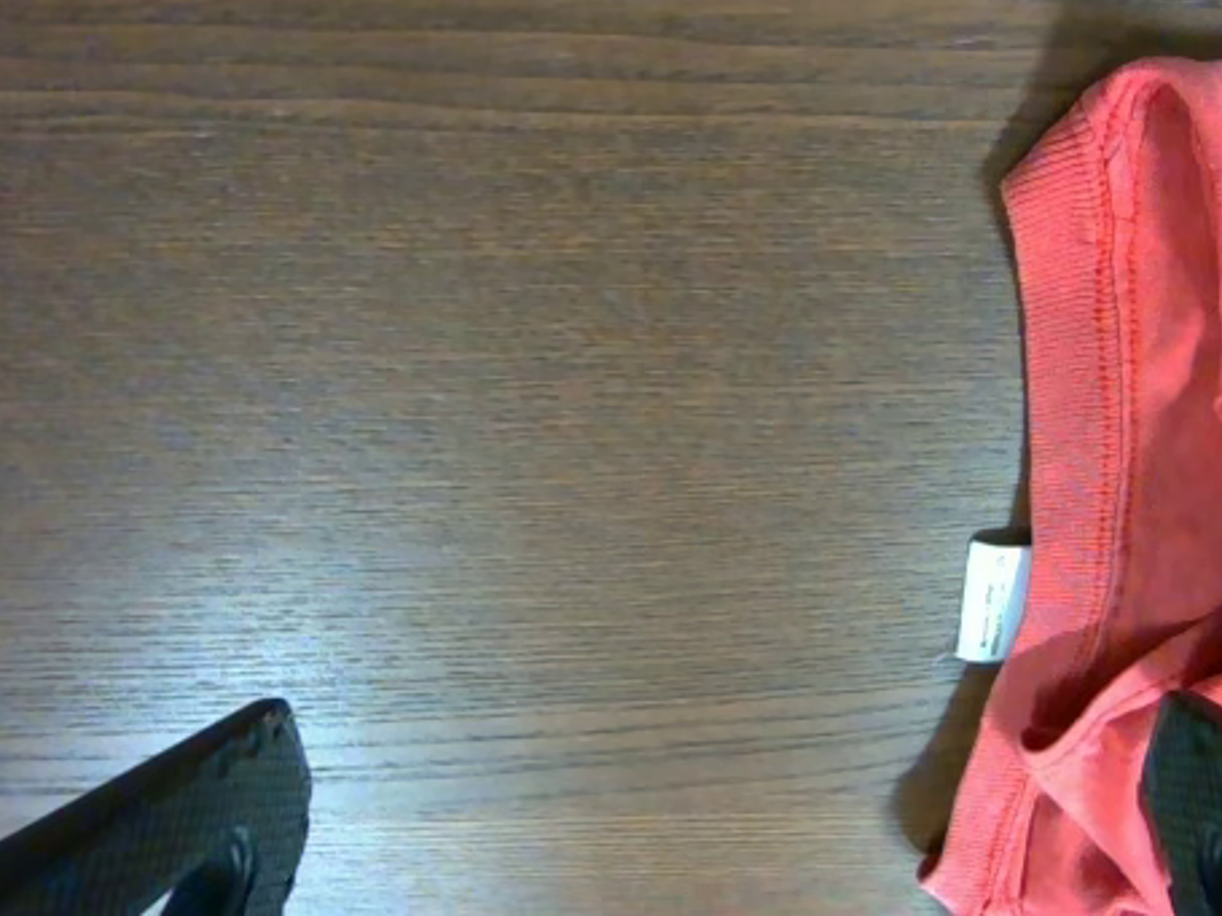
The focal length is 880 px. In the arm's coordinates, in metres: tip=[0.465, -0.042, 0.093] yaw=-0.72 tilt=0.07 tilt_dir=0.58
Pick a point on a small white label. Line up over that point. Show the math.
Small white label: at (995, 576)
Where the gripper would land: (720, 416)
Gap right in the image ≈ 0.065 m
Gap up in the image ≈ -0.040 m
Image right, in the arm's axes = (cos(yaw), sin(yaw)) = (cos(-0.72), sin(-0.72)) = (0.752, -0.659)
Image up, in the arm's axes = (-sin(yaw), cos(yaw)) = (0.659, 0.752)
Move = gap right * image right + gap up * image up = 0.065 * (0.752, -0.659) + (-0.040) * (0.659, 0.752) = (0.023, -0.073) m
Target = tip + move = (0.465, -0.042) + (0.023, -0.073) = (0.488, -0.115) m
Length of the move = sqrt(0.023^2 + (-0.073)^2) = 0.077 m
Already lined up (within 0.02 m)? 0.077 >= 0.02, so no
